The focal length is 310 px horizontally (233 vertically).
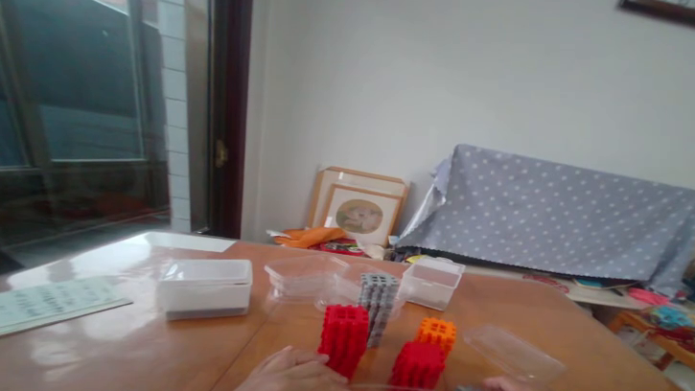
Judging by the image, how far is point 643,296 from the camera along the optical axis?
1305mm

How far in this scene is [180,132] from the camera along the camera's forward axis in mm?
1615

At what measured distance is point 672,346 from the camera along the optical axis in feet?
2.970

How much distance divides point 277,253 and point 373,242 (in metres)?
0.819

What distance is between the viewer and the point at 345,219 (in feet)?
5.699

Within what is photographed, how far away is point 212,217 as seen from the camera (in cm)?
163.9

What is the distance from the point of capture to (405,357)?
13.23 inches

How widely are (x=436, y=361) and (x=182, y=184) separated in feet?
5.290

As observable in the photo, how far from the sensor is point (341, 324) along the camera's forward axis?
0.339 meters

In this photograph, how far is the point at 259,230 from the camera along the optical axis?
200.0 centimetres

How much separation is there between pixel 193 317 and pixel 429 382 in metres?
0.416

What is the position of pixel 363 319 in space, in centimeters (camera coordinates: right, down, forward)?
(1.7, 20.3, 35.0)

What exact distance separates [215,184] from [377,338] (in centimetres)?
135.5

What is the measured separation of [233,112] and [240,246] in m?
0.895

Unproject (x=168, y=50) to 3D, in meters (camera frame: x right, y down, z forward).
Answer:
(-0.638, -0.686, 1.490)

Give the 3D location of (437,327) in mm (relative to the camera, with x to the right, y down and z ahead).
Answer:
(131, 262, 403)

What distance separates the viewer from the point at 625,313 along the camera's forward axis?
1.190 m

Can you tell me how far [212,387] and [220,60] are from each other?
1.502 metres
